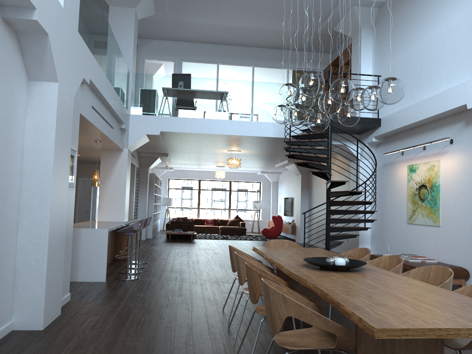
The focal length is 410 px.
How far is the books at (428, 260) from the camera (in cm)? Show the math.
Opposite edges: (421, 260), (437, 260)
Real size ≈ 28.1 cm
Size in pixels = 437 - 421 = 16 px
Depth = focal length · real size / size in pixels = 410 · 28.1 / 16 = 720.1 cm
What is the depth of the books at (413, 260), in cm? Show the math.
Opposite edges: (404, 259), (421, 261)
Real size ≈ 29.1 cm
Size in pixels = √((421 - 404)² + (261 - 259)²) = 17 px
Depth = focal length · real size / size in pixels = 410 · 29.1 / 17 = 701.8 cm
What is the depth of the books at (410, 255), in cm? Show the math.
Opposite edges: (400, 255), (418, 255)
Real size ≈ 34.4 cm
Size in pixels = 418 - 400 = 18 px
Depth = focal length · real size / size in pixels = 410 · 34.4 / 18 = 783.6 cm
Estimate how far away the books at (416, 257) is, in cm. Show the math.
Opposite edges: (408, 256), (428, 258)
Real size ≈ 36.7 cm
Size in pixels = √((428 - 408)² + (258 - 256)²) = 20 px
Depth = focal length · real size / size in pixels = 410 · 36.7 / 20 = 752.4 cm
